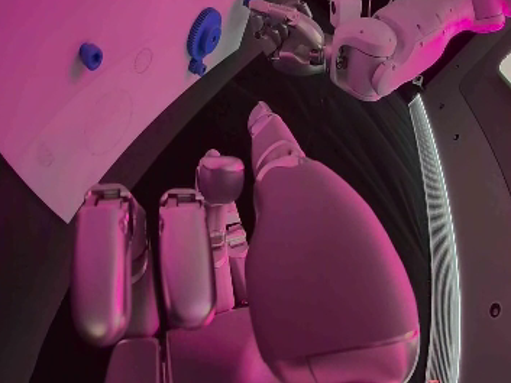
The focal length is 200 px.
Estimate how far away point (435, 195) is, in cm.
138.9
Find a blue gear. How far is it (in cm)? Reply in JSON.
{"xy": [204, 36], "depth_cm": 20.8}
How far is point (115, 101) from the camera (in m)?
0.149
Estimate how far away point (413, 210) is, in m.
1.197
